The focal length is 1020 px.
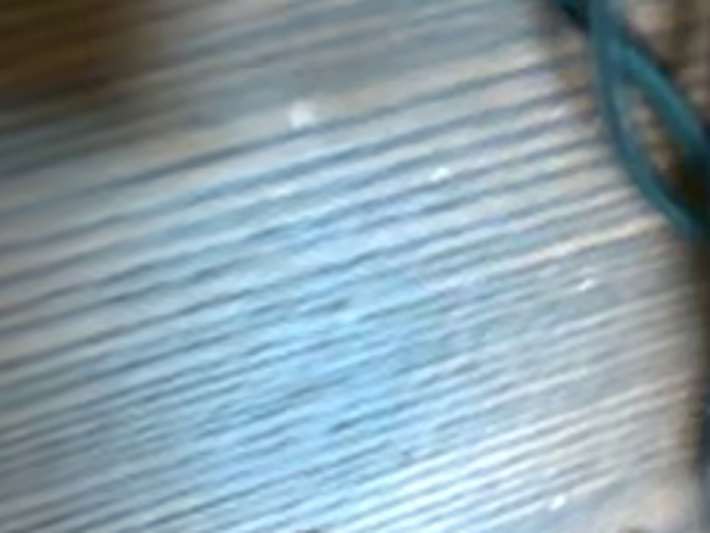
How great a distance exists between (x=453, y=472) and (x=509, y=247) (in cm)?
3.9

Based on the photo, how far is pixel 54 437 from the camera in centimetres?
13.5

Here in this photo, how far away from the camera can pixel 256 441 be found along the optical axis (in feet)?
0.469

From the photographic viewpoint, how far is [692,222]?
140mm

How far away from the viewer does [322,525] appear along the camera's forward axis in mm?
153

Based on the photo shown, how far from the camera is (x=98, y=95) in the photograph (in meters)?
0.114

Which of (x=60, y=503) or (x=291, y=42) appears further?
(x=60, y=503)

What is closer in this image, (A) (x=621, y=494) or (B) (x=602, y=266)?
(B) (x=602, y=266)

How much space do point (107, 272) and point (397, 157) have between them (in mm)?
37

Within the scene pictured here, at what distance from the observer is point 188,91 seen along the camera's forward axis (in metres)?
0.116

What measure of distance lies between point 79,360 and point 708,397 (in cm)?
9.5

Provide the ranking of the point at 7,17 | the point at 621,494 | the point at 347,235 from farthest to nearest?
the point at 621,494 > the point at 347,235 > the point at 7,17

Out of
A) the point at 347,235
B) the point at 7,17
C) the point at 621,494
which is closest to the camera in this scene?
the point at 7,17

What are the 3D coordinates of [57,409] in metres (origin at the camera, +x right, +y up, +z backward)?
(-0.037, -0.018, -0.133)

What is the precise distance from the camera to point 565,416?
0.153 meters

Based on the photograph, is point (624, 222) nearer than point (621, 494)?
Yes

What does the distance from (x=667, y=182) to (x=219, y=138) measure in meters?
0.061

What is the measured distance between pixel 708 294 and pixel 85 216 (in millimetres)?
88

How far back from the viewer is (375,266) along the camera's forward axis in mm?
133

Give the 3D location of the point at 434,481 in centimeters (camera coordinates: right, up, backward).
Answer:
(1.2, -3.2, -15.4)

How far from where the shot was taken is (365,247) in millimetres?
131

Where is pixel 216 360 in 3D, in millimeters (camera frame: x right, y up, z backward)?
(-17, -12, -135)
